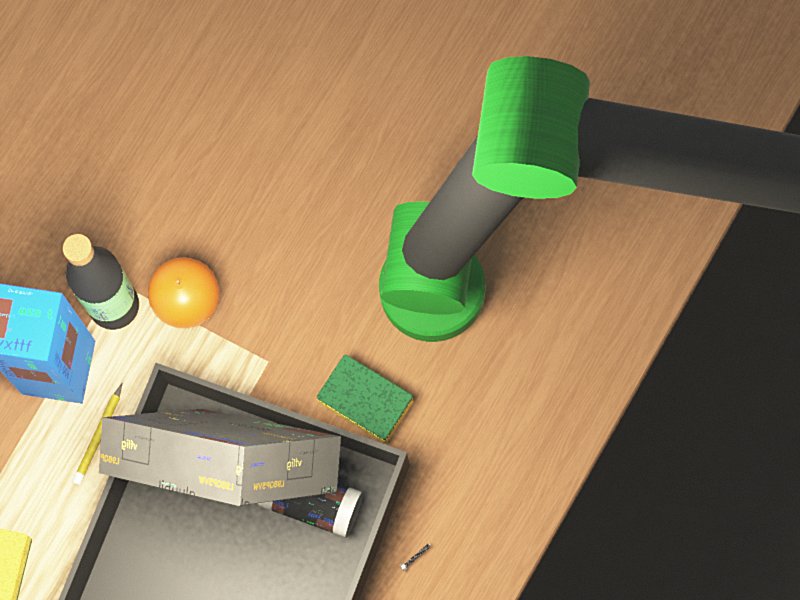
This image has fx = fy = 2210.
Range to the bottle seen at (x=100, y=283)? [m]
2.42 metres.
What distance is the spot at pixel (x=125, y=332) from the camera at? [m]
Its depth is about 2.56 metres.
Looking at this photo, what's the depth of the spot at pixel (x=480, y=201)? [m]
Close to 2.10 metres.
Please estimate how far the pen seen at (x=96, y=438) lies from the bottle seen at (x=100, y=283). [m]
approx 0.21 metres
